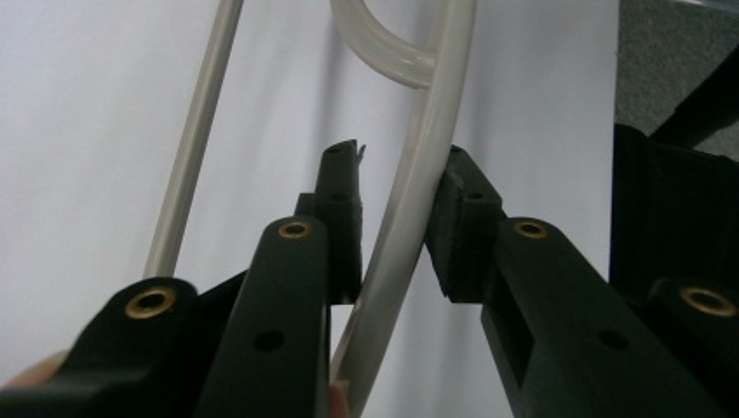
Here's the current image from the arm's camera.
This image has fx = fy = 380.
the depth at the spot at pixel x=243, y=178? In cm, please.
I'd say 24.5 centimetres.
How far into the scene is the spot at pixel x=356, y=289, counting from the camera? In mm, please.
It's 92 millimetres away.
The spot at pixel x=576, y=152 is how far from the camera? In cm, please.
The spot at pixel x=576, y=152 sits about 25.4 centimetres away.
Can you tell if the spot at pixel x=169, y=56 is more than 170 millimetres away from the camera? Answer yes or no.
Yes.
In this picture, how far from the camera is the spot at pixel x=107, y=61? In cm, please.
Close to 26.7 centimetres.
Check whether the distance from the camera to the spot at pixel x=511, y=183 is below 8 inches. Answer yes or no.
No.
